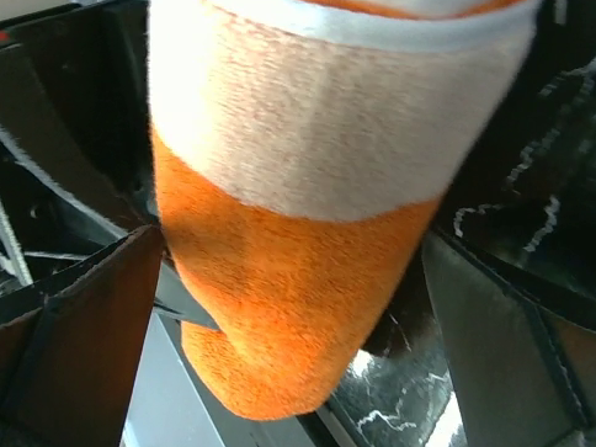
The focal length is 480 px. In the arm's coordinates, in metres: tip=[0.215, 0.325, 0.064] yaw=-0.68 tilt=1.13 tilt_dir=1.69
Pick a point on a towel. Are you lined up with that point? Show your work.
Towel: pixel (341, 28)
Going straight down, the gripper lands at: (409, 213)
Error right in the image ≈ 0.050 m (measured parallel to the ground, though from here the point appears left of the landing spot)
Error up in the image ≈ 0.057 m
Image right, in the arm's axes = (cos(yaw), sin(yaw)) = (cos(-0.68), sin(-0.68)) = (0.778, -0.629)
Image up, in the arm's axes = (-sin(yaw), cos(yaw)) = (0.629, 0.778)
Move = error right × image right + error up × image up = 0.050 × (0.778, -0.629) + 0.057 × (0.629, 0.778) = (0.075, 0.013) m
Goal = tip + move = (0.215, 0.325) + (0.075, 0.013) = (0.290, 0.338) m
Length of the move = √(0.075² + 0.013²) = 0.076 m
Lined up (within 0.02 m)? 0.076 ≥ 0.02, so no
